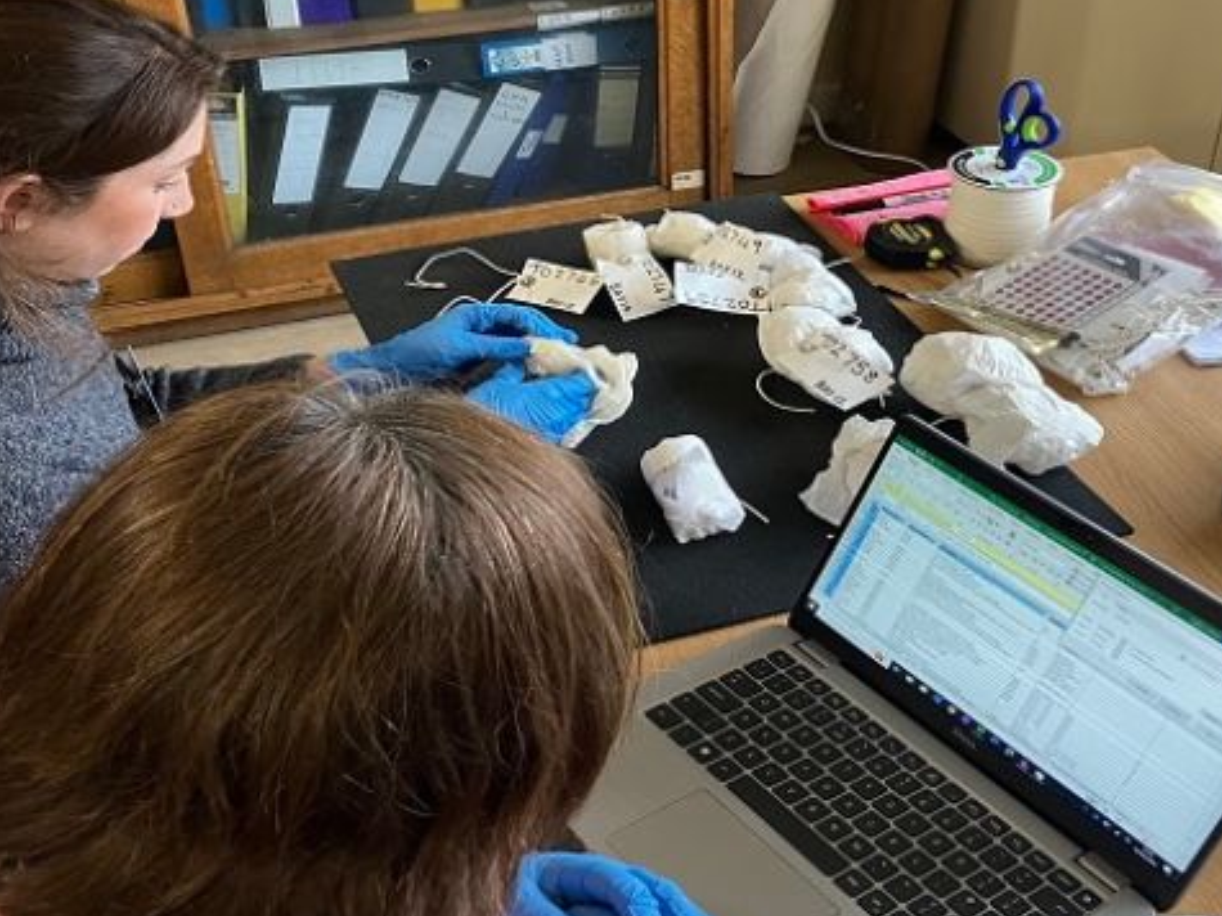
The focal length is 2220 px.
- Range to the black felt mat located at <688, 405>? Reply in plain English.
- The depth at the black felt mat located at <688, 405> is 1.50 metres.
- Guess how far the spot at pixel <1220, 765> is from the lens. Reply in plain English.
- The spot at pixel <1220, 765> is at a depth of 1.10 metres.
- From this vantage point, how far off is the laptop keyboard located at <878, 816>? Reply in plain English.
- Judging by eye, the laptop keyboard located at <878, 816> is 1.17 metres from the camera.
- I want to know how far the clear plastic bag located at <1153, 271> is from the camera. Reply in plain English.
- Measured from the camera, the clear plastic bag located at <1153, 271> is 1.61 metres away.
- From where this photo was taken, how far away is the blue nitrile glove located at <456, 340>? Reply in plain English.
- From where the picture was taken, the blue nitrile glove located at <456, 340> is about 1.51 metres away.
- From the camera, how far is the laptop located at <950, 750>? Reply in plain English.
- The z-distance from the camera to the laptop located at <950, 750> is 1.20 metres.
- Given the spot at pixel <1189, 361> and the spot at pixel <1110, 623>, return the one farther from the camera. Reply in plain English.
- As for the spot at pixel <1189, 361> and the spot at pixel <1110, 623>, the farther away is the spot at pixel <1189, 361>.
